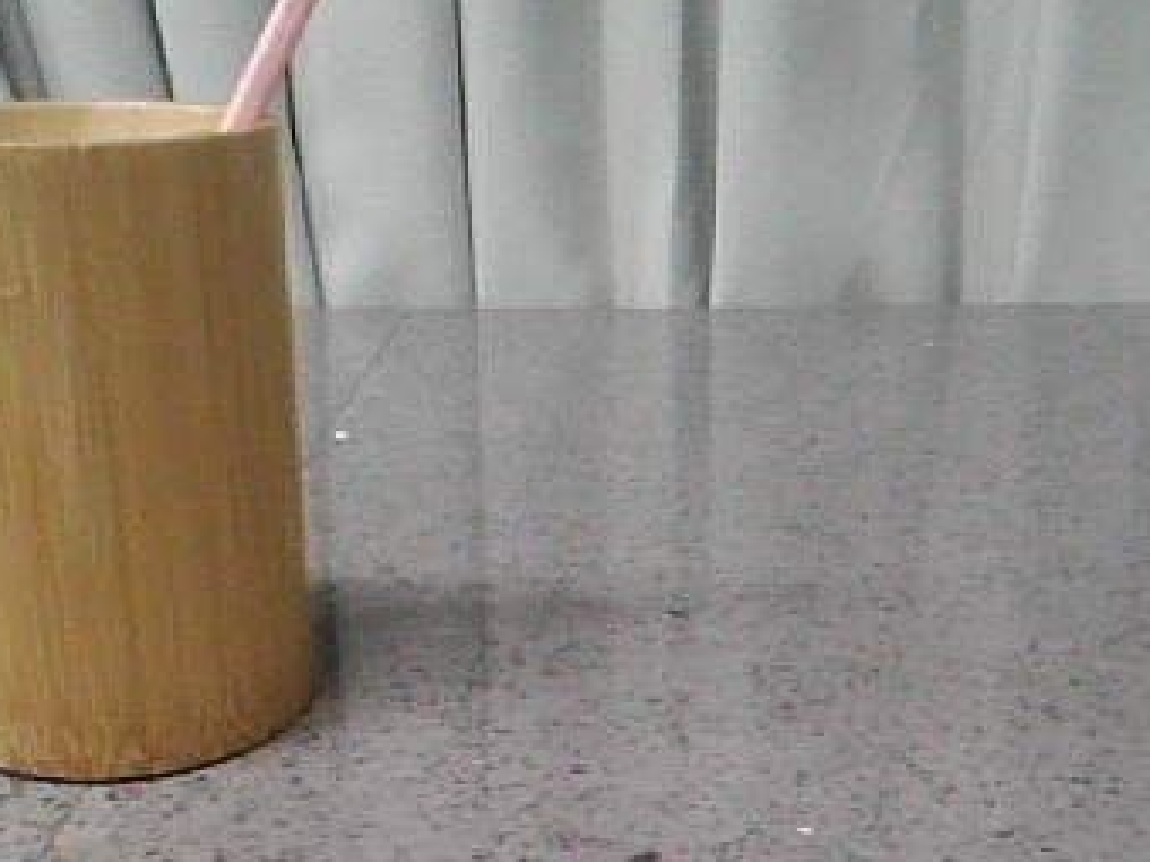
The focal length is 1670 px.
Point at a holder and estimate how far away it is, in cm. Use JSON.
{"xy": [100, 436], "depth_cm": 32.2}
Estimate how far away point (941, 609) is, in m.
0.431
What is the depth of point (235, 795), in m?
0.345
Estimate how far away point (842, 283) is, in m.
0.757
